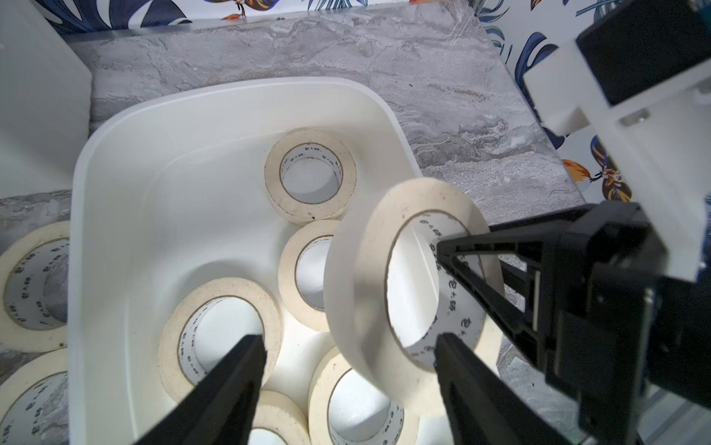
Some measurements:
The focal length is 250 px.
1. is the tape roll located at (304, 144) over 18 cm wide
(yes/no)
No.
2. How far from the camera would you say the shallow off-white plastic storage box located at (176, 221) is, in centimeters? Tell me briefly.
It's roughly 30.4 cm from the lens.
